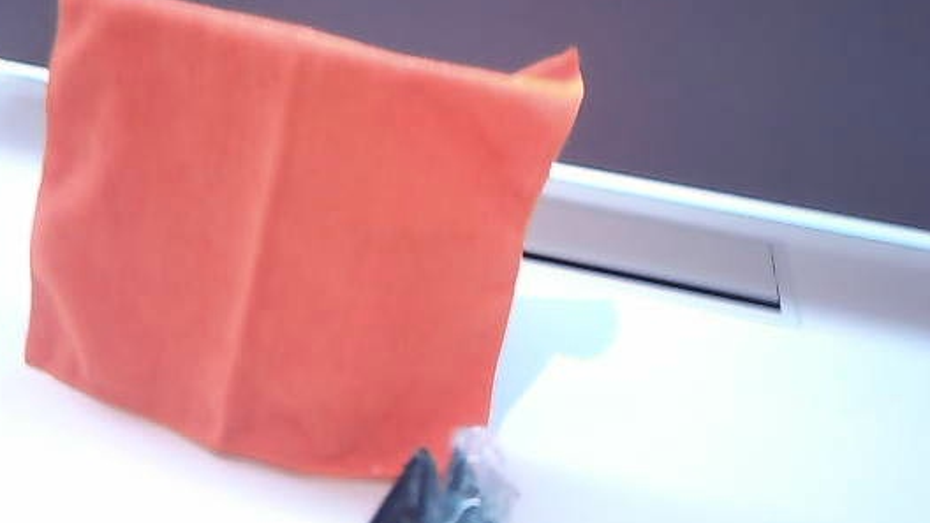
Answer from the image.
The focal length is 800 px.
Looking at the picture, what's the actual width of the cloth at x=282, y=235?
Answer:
I'd say 28.3cm.
